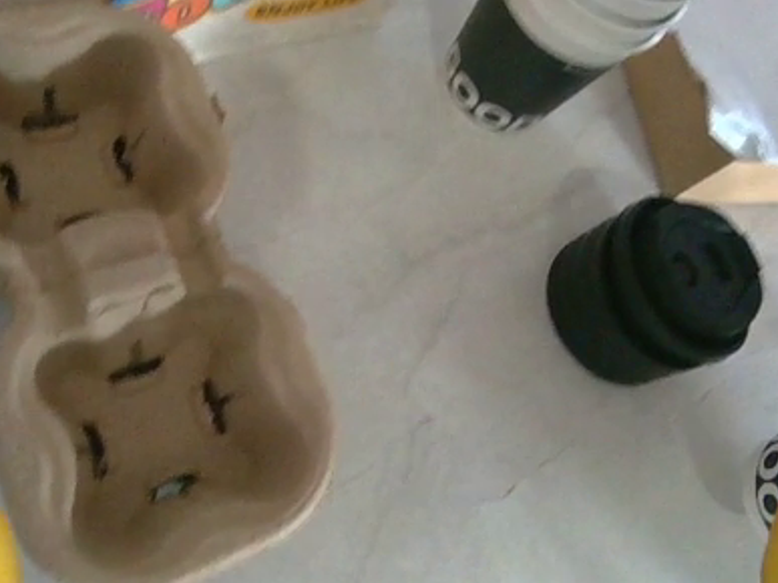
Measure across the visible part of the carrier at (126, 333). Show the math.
Real size ≈ 21.9 cm
Edges: (12, 0), (209, 574)
Apparent size = √((209 - 12)² + (574 - 0)²) = 607 px
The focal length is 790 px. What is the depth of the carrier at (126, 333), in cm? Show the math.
Distance from the camera = focal length · real size / apparent size = 790 · 21.9 / 607 = 28.5 cm
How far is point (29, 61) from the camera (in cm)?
29.8
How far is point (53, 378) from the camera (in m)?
0.278
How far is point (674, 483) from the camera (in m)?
0.421
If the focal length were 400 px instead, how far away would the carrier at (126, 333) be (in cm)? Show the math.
Distance from the camera = focal length · real size / apparent size = 400 · 21.9 / 607 = 14.4 cm
